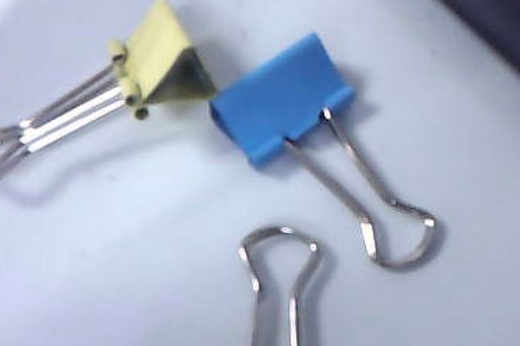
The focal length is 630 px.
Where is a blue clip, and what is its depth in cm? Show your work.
Position in the image: (281, 101)
Edge pixels: (258, 68), (398, 269)
Apparent span = sqrt((398 - 258)^2 + (269 - 68)^2) = 245 px
True span ≈ 4.7 cm
Depth = focal length * true span / apparent span = 630 * 4.7 / 245 = 12.1 cm
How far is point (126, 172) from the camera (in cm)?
12.5
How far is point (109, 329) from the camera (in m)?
0.112
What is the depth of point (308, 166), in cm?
12.4
